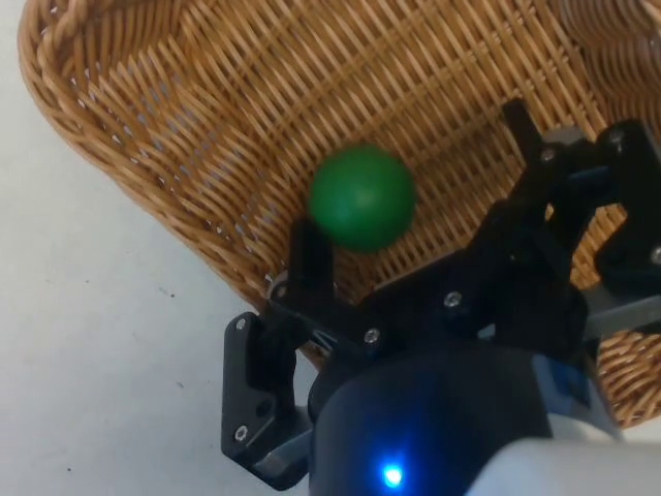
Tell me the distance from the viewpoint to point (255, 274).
0.257 metres
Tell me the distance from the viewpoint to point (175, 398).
0.382 metres
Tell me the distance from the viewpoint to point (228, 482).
0.430 metres
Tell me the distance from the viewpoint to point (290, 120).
0.267 metres
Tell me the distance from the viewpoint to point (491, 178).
0.286 metres
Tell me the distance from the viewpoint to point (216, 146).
0.259 metres
